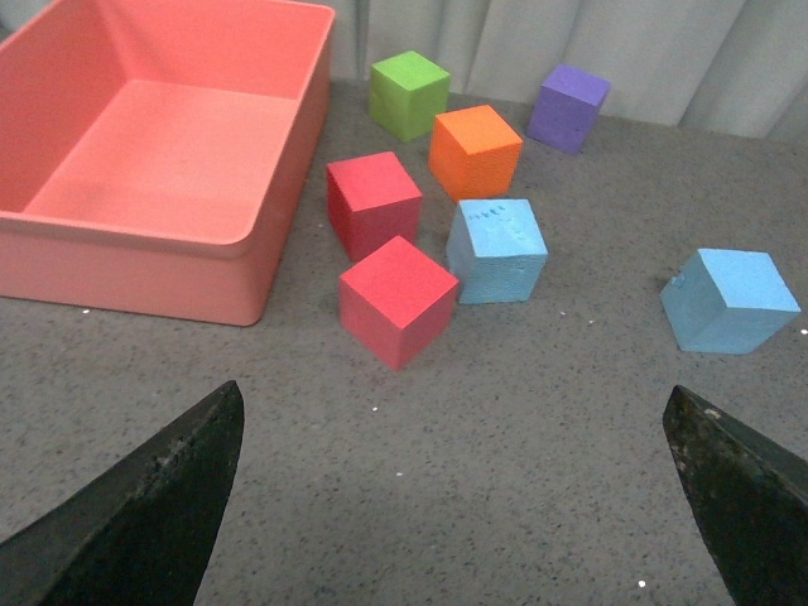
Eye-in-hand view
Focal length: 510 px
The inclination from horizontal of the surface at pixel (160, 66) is 85°.
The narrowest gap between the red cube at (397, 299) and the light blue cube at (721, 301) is 7 in.
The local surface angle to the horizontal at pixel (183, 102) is 1°.
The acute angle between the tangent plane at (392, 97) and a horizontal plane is 88°.
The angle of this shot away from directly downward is 39°.
